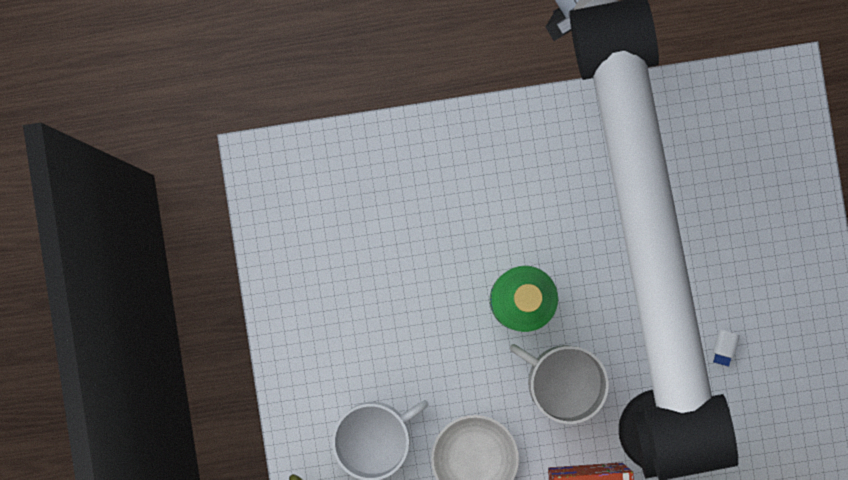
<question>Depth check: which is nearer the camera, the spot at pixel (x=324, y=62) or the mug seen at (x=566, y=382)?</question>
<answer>the mug seen at (x=566, y=382)</answer>
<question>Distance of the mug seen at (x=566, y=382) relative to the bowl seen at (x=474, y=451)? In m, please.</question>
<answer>about 0.14 m</answer>
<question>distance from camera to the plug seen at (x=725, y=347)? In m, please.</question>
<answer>about 2.84 m</answer>
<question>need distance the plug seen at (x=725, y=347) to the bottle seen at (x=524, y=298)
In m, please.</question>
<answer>about 0.38 m</answer>
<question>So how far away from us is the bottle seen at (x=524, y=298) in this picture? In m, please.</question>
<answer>about 2.56 m</answer>
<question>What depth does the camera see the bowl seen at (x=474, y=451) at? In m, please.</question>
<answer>about 2.85 m</answer>
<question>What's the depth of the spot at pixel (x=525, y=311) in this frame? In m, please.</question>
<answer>about 2.57 m</answer>
